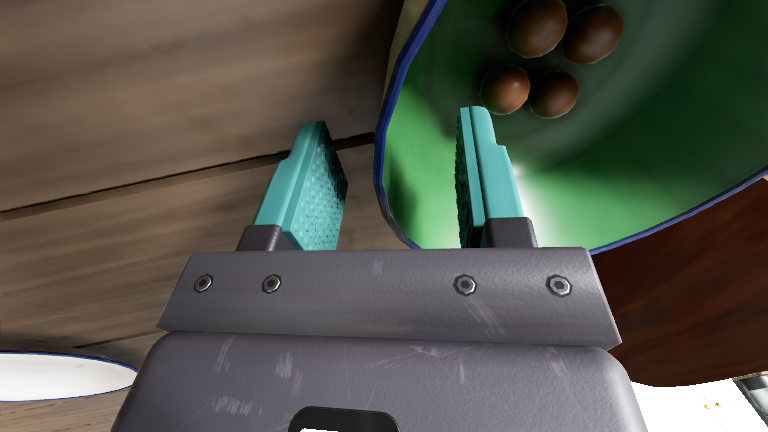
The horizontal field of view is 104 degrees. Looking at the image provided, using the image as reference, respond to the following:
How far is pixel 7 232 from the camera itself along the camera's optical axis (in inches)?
8.17

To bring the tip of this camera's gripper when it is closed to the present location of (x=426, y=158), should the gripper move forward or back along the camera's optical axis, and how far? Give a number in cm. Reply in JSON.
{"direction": "forward", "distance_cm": 5.7}

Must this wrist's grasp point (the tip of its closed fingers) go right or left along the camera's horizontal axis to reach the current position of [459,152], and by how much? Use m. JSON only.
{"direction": "right", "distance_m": 0.023}

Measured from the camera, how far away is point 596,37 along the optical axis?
13.3 cm

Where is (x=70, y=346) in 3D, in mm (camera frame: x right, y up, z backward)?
(-381, -158, -367)

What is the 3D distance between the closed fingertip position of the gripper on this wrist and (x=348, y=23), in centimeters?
6.5

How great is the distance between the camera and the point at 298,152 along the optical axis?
0.351ft

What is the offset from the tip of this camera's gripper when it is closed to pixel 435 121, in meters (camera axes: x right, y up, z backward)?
(0.026, 0.029, -0.053)

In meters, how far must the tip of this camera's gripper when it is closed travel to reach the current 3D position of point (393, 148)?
0.016

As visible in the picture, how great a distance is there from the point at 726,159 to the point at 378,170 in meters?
0.179

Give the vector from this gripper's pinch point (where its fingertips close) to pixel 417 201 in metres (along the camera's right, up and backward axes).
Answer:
(0.013, -0.020, -0.034)

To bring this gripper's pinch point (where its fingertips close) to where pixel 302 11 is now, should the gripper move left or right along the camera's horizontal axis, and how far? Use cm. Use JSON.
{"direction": "left", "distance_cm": 4.1}

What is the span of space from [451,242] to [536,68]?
10.8 centimetres

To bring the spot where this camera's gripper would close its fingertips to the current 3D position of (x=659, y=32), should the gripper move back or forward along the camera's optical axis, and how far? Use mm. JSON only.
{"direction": "forward", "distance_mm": 27}

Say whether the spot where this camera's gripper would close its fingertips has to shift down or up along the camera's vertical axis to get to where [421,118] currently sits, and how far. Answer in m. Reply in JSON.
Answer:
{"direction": "up", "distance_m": 0.028}

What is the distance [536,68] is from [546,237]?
0.328 feet

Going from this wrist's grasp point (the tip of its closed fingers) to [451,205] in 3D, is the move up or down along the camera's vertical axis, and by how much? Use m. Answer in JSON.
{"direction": "down", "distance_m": 0.021}

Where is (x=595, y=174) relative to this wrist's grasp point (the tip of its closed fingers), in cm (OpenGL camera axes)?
(13.0, -0.1, -6.4)

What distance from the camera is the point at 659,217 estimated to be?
0.555ft

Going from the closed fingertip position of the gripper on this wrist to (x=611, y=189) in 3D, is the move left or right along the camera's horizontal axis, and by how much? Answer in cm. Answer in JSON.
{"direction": "right", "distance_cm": 13.5}
